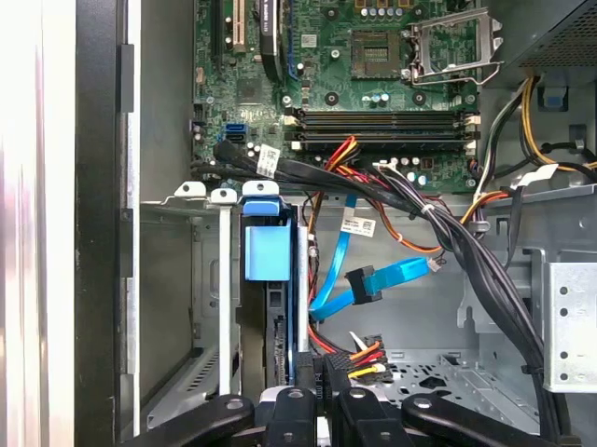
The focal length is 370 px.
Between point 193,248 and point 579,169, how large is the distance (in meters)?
0.306

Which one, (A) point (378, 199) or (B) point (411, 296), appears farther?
(B) point (411, 296)

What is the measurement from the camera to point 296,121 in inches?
11.91

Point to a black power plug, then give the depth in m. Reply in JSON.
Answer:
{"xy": [318, 380], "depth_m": 0.143}

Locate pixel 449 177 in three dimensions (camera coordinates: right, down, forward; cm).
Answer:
(13.1, -4.3, 31.6)

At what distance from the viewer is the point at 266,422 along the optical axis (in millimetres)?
102

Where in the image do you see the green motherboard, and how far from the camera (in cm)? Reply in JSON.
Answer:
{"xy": [373, 57], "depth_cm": 31.7}

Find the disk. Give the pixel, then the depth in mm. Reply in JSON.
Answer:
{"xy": [265, 251], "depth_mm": 178}

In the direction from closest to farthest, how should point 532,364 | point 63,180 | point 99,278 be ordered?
point 99,278 < point 532,364 < point 63,180

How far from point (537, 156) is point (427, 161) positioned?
8.2 centimetres

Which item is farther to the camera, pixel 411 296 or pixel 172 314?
pixel 411 296

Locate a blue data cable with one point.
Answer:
(387, 277)

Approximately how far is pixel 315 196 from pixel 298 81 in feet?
0.379

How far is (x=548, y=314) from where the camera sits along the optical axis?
17.3 cm

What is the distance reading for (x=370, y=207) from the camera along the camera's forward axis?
325 mm

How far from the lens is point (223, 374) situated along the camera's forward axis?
18.1cm

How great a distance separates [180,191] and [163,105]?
0.106 m

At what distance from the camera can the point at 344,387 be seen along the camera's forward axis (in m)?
0.124

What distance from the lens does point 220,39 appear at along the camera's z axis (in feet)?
1.039

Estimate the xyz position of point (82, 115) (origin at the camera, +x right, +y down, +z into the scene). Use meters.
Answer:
(-0.096, -0.050, 0.164)

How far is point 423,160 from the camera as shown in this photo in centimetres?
30.9
